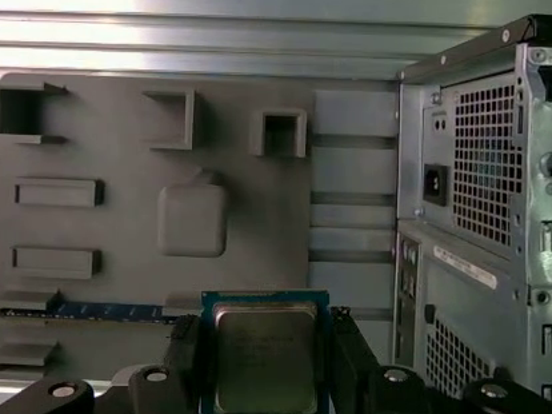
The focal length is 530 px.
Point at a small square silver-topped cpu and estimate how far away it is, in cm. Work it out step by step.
Pixel: (266, 339)
Edge pixels: (216, 359), (315, 359)
Apparent size = 315 - 216 = 99 px
Physical size ≈ 2.8 cm
Depth = focal length * physical size / apparent size = 530 * 2.8 / 99 = 15.0 cm
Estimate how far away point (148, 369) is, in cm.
11.1
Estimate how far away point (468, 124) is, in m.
0.285
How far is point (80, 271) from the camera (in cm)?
34.9
